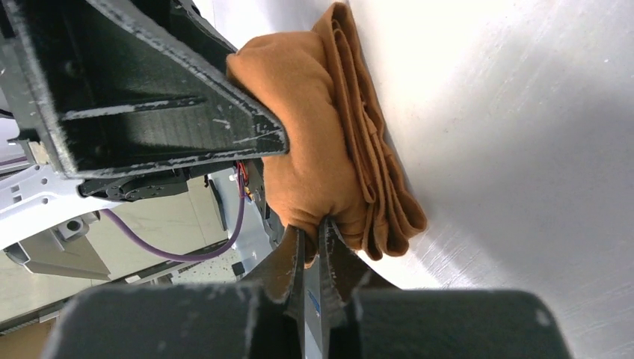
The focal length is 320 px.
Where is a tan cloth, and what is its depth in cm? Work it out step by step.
Location: (336, 179)
Endpoints: (282, 33), (360, 248)
Apparent size = sqrt((360 - 282)^2 + (248 - 33)^2) = 229 px
Real size ≈ 9.2 cm
Distance = focal length * real size / apparent size = 320 * 9.2 / 229 = 12.9 cm
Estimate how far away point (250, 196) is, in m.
0.413
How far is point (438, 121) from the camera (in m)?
0.100
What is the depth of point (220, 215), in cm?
74.1
